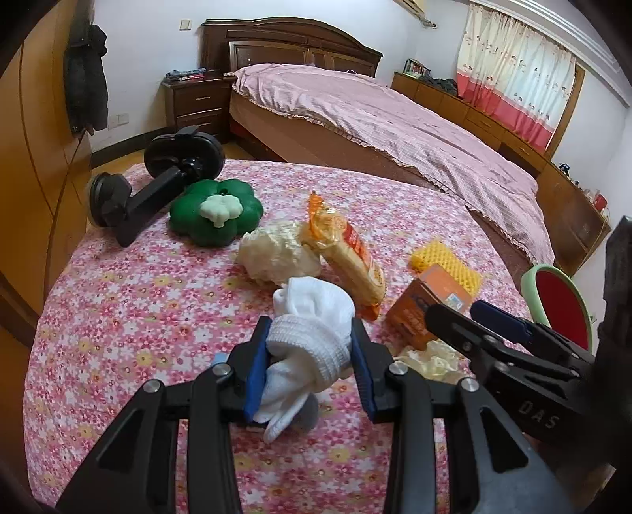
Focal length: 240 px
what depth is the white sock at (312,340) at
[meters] approximately 0.086 meters
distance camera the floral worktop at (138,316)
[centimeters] approximately 14.7 centimeters
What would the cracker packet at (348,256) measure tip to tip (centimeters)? approximately 9.2 centimeters
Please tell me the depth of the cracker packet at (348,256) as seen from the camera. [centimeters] approximately 16.9 centimeters
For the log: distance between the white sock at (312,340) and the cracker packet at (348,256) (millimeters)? approximately 92 millimeters
